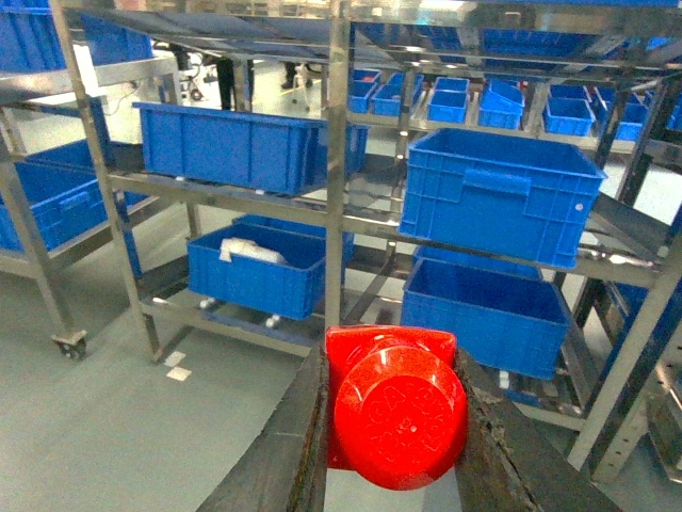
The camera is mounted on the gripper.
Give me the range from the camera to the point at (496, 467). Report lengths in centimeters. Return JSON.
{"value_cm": 6.6}

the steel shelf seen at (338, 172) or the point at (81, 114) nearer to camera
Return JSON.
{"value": "steel shelf seen at (338, 172)"}

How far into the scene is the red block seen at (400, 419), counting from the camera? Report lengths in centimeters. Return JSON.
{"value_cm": 7.7}

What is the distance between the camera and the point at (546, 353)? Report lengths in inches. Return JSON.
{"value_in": 42.6}

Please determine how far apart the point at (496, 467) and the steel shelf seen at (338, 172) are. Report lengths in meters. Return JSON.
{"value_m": 0.849}

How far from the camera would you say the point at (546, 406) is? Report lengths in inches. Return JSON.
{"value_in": 41.1}

